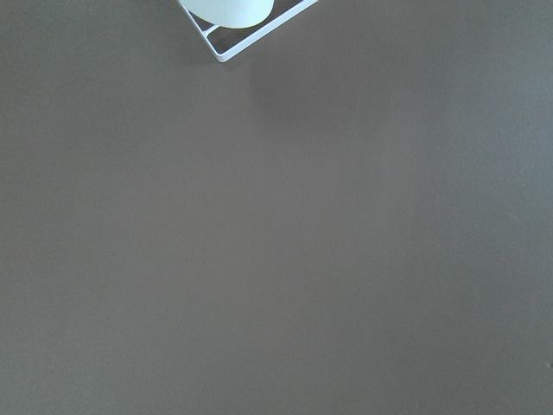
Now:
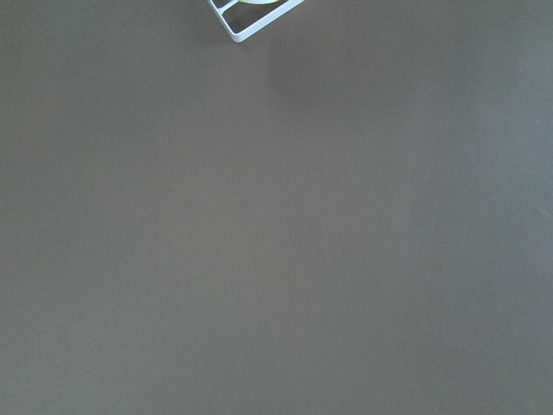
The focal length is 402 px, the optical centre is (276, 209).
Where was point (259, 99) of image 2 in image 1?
[243, 115]
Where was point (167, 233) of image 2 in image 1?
[157, 242]
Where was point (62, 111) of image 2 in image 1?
[57, 128]
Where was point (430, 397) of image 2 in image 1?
[411, 394]
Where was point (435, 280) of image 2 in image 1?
[412, 282]
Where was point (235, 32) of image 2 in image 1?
[219, 52]
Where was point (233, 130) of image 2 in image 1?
[219, 144]
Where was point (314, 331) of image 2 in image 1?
[298, 333]
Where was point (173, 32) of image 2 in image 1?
[161, 53]
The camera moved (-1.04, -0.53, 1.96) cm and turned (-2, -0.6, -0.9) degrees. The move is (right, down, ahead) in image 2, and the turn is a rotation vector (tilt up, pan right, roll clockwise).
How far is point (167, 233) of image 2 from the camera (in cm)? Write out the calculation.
Same point in image 1: (157, 242)
Lens distortion: small
Without the rotation = (157, 242) rotated by (2, 0.6, 0.9) degrees = (161, 226)
Shift in y = 226 - 233 = -7 px, too small to triangulate
Depth: about 33.8 cm
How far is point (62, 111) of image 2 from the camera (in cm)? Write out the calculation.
Same point in image 1: (57, 128)
Lens distortion: small
Without the rotation = (57, 128) rotated by (2, 0.6, 0.9) degrees = (62, 110)
Shift in y = 110 - 111 = -1 px, too small to triangulate
Depth: about 33.8 cm
